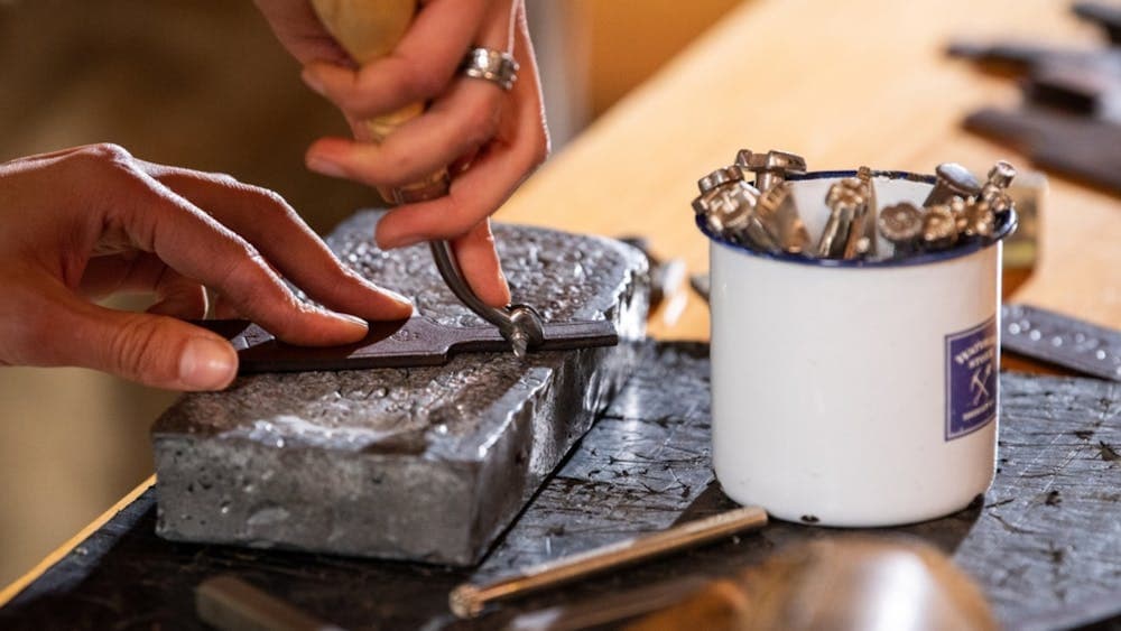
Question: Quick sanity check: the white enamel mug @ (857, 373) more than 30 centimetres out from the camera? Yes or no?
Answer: Yes

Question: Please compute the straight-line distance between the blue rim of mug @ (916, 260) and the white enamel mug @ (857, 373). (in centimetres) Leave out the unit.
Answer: 3.3

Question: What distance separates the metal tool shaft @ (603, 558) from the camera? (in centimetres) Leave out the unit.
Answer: 55.0

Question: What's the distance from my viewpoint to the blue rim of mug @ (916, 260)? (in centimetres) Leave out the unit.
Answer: 54.0

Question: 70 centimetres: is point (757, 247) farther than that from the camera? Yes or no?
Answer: No

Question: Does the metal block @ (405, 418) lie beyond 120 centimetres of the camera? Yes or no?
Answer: No

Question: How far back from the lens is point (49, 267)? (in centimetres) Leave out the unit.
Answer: 60.0

